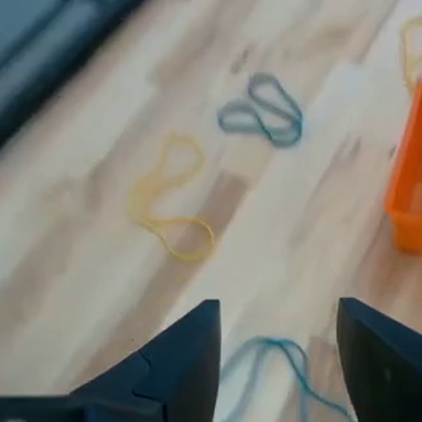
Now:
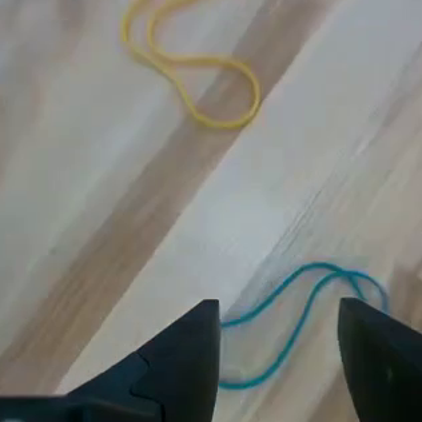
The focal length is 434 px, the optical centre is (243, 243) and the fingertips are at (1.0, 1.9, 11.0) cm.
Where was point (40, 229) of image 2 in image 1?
[69, 335]
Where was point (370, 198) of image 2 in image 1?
[289, 294]
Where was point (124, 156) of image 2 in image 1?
[128, 283]
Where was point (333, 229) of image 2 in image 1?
[268, 315]
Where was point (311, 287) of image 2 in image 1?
[257, 355]
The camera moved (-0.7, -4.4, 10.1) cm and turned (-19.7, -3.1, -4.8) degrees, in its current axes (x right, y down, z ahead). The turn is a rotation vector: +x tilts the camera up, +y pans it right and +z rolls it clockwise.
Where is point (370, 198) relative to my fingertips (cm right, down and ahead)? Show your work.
In image 1: (289, 294)
Lens distortion: small
With the camera's turn undone = (289, 294) rotated by (19.7, 3.1, 4.8) degrees = (316, 148)
Shift in x = 316 - 370 = -54 px
Pixels from centre = 316 - 243 = 73 px
Depth = (focal length * move right - pixels from centre * move ahead) / shift = (434 * (-0.7) - 73 * 10.1) / (-54) = (-303.8 - 737.3) / (-54) = -1041.1 / (-54) = 19.3 cm
Right of the camera = (x - centre x) * depth / focal length = (370 - 243) * 19.3 / 434 = 5.6 cm
Down from the camera = (y - centre y) * depth / focal length = (198 - 243) * 19.3 / 434 = -2.0 cm
From the fingertips = (right, down, depth) - fingertips = (5.6, -2.0, 19.3) - (1.0, 1.9, 11.0) = (4.6, -3.9, 8.3) cm
Is that point where the fingertips would close? no
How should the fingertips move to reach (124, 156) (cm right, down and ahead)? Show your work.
In image 1: (128, 283)
Lens distortion: small
With the camera's turn undone = (128, 283) rotated by (19.7, 3.1, 4.8) degrees = (153, 123)
Shift in y = 123 - 156 = -33 px
Pixels from centre = 123 - 243 = -120 px
Depth = (focal length * move down - pixels from centre * move ahead) / shift = (434 * (-4.4) - (-120) * 10.1) / (-33) = (-1909.6 - (-1212)) / (-33) = -697.6 / (-33) = 21.1 cm
Right of the camera = (x - centre x) * depth / focal length = (124 - 243) * 21.1 / 434 = -5.8 cm
Down from the camera = (y - centre y) * depth / focal length = (156 - 243) * 21.1 / 434 = -4.2 cm
From the fingertips = (right, down, depth) - fingertips = (-5.8, -4.2, 21.1) - (1.0, 1.9, 11.0) = (-6.8, -6.1, 10.1) cm
Is that point where the fingertips would close? no
